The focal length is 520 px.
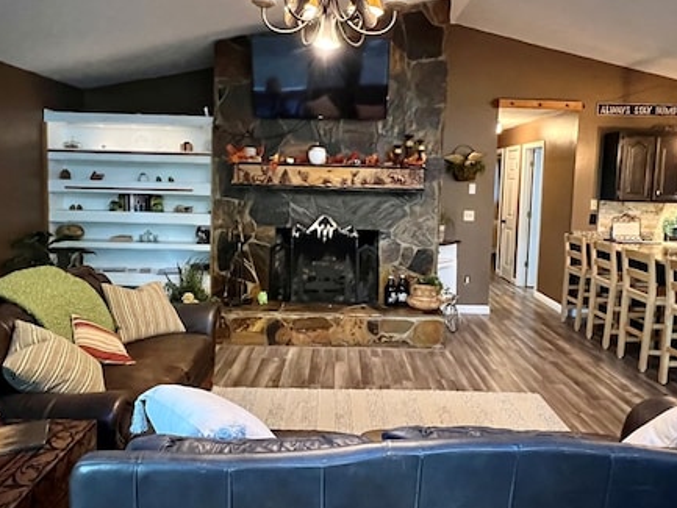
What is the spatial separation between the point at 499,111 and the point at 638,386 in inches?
134

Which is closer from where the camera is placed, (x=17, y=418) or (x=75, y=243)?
(x=17, y=418)

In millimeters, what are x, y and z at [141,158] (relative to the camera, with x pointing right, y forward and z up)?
(-2003, 5239, 981)

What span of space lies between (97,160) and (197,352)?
10.2ft

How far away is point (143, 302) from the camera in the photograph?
327 centimetres

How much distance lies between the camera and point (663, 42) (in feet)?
15.6

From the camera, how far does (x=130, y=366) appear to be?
8.86 ft

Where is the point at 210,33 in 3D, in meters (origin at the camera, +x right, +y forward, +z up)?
(-1.16, 4.58, 2.00)

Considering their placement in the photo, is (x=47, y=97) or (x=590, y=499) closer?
(x=590, y=499)

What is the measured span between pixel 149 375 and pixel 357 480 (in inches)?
69.5

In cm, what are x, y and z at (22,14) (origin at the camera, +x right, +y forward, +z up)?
(-208, 333, 158)

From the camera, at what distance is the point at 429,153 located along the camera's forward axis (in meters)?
5.02

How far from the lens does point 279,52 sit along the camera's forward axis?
15.5 ft

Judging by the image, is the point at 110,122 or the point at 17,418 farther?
the point at 110,122

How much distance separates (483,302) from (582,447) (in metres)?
4.96

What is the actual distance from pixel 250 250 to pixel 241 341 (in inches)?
35.8

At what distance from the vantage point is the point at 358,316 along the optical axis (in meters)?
4.72

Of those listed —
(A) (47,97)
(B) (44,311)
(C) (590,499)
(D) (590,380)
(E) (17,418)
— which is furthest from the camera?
(A) (47,97)

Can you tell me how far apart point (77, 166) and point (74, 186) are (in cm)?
39

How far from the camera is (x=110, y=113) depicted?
5557 millimetres

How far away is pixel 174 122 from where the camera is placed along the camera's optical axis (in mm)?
5140

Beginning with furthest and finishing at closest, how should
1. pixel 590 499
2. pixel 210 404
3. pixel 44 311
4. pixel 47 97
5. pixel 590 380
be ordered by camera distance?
1. pixel 47 97
2. pixel 590 380
3. pixel 44 311
4. pixel 210 404
5. pixel 590 499

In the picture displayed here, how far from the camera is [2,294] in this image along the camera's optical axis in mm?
2523
